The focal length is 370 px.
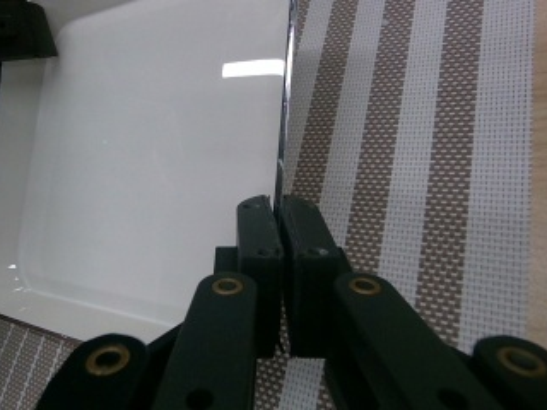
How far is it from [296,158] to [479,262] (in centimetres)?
6.5

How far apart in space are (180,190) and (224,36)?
6.4 cm

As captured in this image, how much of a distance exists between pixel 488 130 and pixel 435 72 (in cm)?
2.8

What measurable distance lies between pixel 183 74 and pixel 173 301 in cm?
9.4

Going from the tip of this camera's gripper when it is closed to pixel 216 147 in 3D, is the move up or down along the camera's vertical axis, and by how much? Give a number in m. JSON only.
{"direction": "up", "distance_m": 0.031}

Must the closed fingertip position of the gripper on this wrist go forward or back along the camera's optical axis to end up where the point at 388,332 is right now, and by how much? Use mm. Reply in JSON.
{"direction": "back", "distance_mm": 55}

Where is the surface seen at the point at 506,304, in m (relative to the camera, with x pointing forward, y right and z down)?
(0.099, 0.059, 0.026)

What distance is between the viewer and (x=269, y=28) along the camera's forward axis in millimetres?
138

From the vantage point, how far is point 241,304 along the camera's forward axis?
0.065 metres

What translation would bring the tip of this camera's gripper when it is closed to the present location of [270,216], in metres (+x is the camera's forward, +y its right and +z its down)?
(-0.016, 0.000, -0.006)

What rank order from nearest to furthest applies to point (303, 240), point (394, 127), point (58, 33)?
point (303, 240)
point (394, 127)
point (58, 33)

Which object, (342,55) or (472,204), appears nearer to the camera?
(472,204)

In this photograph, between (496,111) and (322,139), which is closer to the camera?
(496,111)

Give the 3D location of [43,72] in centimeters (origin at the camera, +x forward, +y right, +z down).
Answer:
(18.0, -11.8, -6.8)

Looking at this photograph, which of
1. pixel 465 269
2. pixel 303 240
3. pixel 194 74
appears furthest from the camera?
pixel 194 74

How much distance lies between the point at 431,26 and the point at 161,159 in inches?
4.52

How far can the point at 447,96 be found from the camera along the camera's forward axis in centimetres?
12.6

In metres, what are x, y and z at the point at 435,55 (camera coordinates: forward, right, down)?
(0.133, 0.055, -0.052)

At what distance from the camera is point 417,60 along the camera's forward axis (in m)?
0.135

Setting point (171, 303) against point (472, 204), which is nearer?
point (472, 204)

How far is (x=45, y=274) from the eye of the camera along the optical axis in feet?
0.564

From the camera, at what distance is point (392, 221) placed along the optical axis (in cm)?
11.8

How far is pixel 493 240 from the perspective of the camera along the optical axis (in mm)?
106

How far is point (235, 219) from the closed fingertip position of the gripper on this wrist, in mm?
22

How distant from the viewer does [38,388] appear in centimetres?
15.2

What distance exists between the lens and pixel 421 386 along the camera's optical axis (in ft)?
0.157
